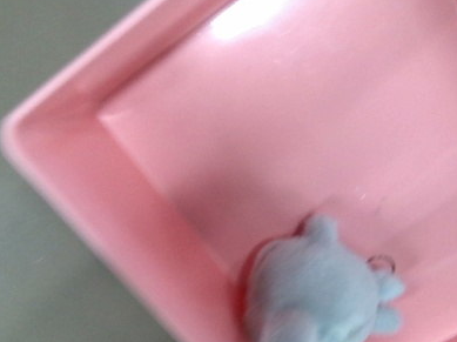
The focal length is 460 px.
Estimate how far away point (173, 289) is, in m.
0.263
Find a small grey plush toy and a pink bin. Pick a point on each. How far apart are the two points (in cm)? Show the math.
Small grey plush toy: at (317, 299), depth ~ 27.3 cm
Pink bin: at (419, 92), depth ~ 28.6 cm
Offset across the image ~ 14.5 cm
Depth offset = 28.6 - 27.3 = 1.3 cm
Distance = sqrt(offset across the image**2 + depth offset**2) = sqrt(14.5**2 + 1.3**2) = 14.6 cm
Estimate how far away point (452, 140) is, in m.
0.298
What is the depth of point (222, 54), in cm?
27.5
